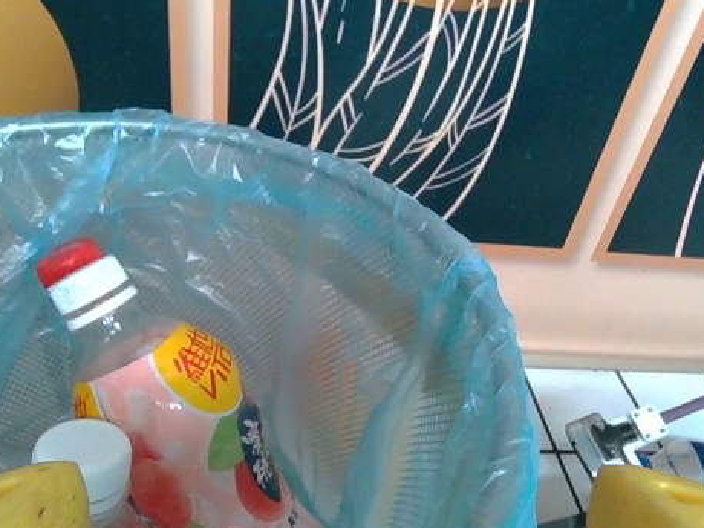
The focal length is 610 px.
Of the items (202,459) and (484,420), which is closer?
(484,420)

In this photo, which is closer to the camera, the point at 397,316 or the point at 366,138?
the point at 397,316

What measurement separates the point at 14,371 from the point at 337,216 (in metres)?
0.191

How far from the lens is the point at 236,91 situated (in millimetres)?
452

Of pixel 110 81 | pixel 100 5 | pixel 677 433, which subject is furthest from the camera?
pixel 677 433

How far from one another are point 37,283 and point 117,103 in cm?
20.3

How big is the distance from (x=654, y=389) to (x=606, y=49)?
32.9cm

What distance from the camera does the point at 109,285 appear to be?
0.243 m

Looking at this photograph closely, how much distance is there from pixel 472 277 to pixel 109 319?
0.471ft

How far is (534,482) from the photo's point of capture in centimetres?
14.6

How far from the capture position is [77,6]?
0.407m

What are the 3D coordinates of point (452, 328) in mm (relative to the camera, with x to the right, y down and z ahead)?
(34, 22, 209)

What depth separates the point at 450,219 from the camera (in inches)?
21.19

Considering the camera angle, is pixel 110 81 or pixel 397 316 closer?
pixel 397 316

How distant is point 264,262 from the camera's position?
0.303 m

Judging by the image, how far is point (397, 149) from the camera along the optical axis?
0.492 meters

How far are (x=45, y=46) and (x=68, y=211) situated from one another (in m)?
0.210

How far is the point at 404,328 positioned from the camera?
0.244 meters

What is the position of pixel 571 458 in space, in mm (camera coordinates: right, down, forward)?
(184, 163, 510)

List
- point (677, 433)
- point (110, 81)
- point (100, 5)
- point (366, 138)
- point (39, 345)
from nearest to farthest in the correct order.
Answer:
point (39, 345) → point (100, 5) → point (110, 81) → point (366, 138) → point (677, 433)

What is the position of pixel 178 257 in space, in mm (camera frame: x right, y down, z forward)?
(-90, -3, 309)

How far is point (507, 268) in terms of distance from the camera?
574 mm

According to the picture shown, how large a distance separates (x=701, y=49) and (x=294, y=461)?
423 mm
